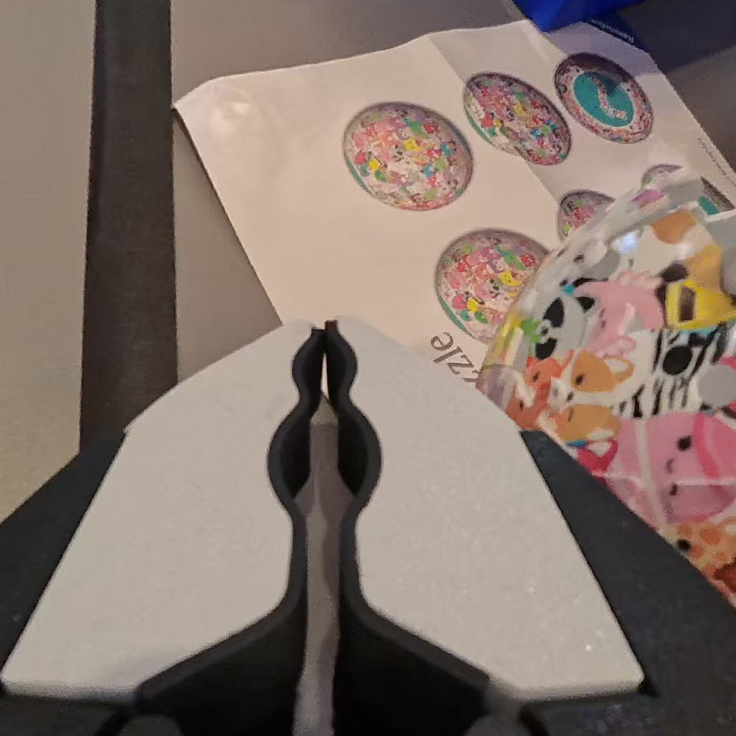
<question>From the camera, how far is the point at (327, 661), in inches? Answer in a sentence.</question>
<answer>Measured from the camera, the point at (327, 661) is 6 in away.</answer>
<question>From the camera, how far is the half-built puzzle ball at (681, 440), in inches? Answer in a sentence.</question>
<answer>Measured from the camera, the half-built puzzle ball at (681, 440) is 4 in away.</answer>
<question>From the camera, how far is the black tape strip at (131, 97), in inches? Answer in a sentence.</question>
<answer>Measured from the camera, the black tape strip at (131, 97) is 8 in away.</answer>
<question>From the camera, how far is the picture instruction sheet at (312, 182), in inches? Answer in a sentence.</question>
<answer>Measured from the camera, the picture instruction sheet at (312, 182) is 8 in away.</answer>
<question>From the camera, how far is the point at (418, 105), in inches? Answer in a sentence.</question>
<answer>Measured from the camera, the point at (418, 105) is 10 in away.</answer>
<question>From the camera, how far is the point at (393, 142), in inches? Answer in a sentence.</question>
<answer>Measured from the camera, the point at (393, 142) is 9 in away.</answer>
